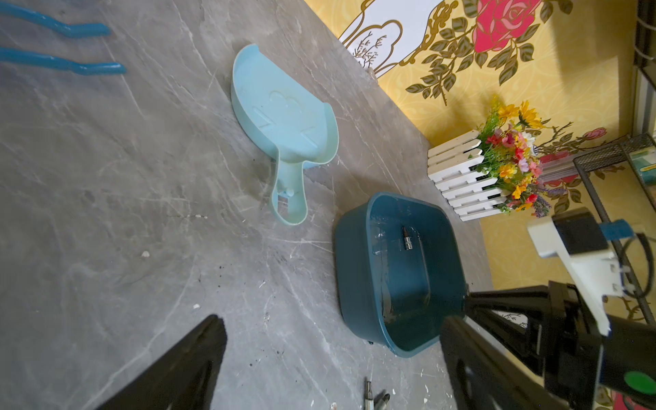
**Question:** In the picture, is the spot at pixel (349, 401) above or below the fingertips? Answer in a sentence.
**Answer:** The spot at pixel (349, 401) appears below the fingertips in the picture.

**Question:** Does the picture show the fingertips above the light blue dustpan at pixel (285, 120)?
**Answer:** No.

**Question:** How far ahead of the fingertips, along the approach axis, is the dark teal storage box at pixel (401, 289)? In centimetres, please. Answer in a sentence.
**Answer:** Looking down the gripper's axis, the fingertips are behind the dark teal storage box at pixel (401, 289) by 19.9 centimetres.

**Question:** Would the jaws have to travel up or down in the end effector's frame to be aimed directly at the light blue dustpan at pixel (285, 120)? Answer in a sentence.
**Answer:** For pointing at the light blue dustpan at pixel (285, 120), the required vertical shift in the gripper frame is up.

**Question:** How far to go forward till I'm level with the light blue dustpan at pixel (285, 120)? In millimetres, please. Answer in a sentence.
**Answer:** The fingertips would draw level with the light blue dustpan at pixel (285, 120) after a forward move of 233 millimetres.

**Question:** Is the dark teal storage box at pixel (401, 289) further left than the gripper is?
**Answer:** No

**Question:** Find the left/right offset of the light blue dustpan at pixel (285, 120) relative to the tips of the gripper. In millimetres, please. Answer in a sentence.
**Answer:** The side offset from the fingertips to the light blue dustpan at pixel (285, 120) works out to 55 millimetres to the left.

